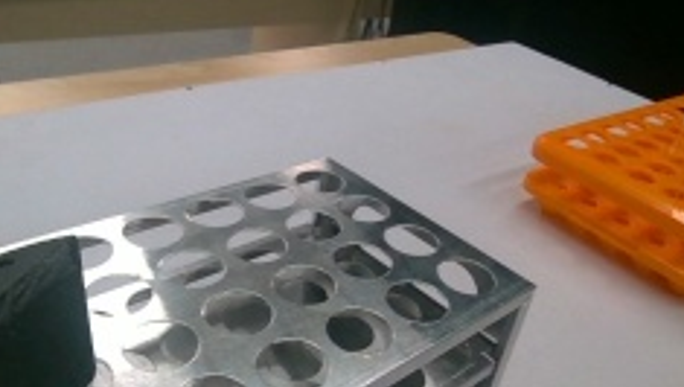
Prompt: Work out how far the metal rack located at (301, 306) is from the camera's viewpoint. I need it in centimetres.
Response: 17.6 centimetres.

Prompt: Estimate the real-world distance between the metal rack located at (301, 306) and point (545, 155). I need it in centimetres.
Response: 23.9 centimetres.

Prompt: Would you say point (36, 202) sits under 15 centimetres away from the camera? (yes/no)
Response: No.

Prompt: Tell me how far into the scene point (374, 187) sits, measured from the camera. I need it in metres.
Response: 0.243 metres.

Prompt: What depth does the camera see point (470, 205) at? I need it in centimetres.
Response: 39.4 centimetres.

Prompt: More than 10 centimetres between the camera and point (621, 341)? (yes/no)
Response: Yes.

